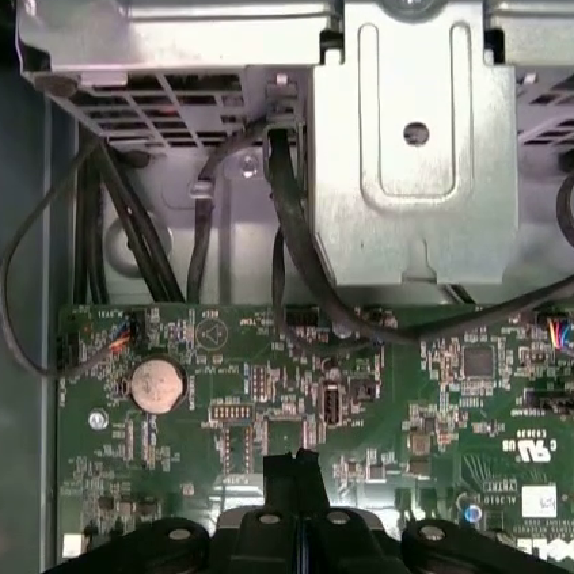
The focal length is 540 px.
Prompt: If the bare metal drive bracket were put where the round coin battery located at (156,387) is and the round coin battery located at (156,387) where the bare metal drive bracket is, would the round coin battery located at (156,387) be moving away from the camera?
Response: No.

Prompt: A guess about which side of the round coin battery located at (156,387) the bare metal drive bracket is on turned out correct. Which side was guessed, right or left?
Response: Right.

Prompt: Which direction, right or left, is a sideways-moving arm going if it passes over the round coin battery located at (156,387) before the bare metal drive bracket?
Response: Right.

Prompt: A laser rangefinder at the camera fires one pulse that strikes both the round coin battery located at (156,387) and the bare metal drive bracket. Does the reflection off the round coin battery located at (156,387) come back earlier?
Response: No.

